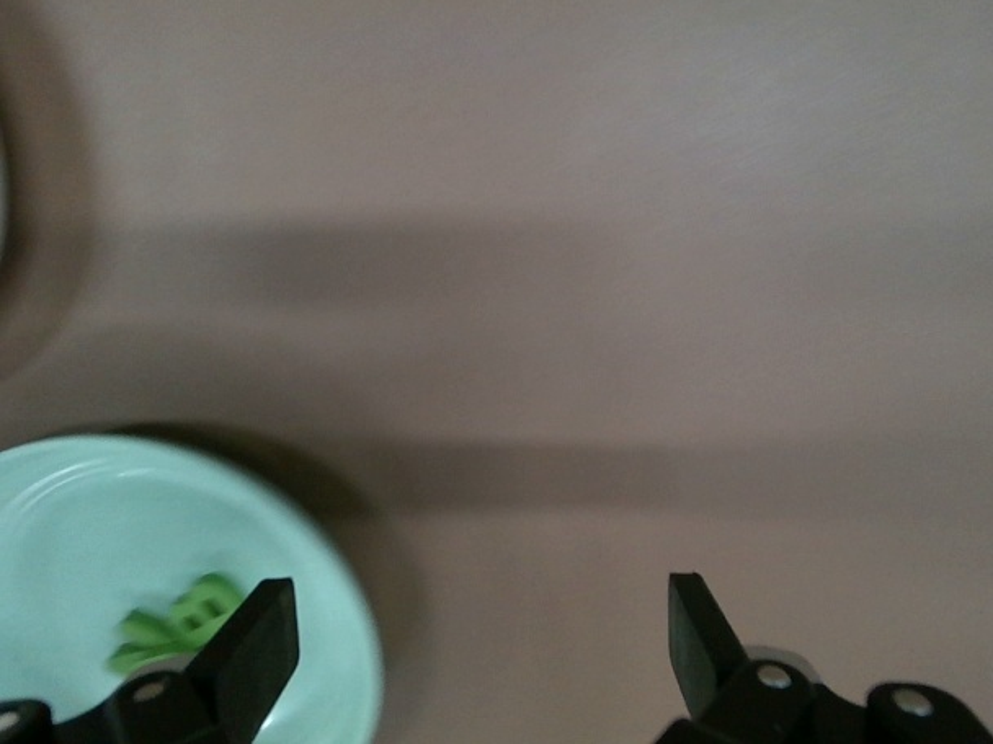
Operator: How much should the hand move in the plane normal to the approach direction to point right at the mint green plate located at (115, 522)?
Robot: Left by 15.9 cm, then down by 2.1 cm
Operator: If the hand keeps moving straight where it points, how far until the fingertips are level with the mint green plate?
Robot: 9.6 cm
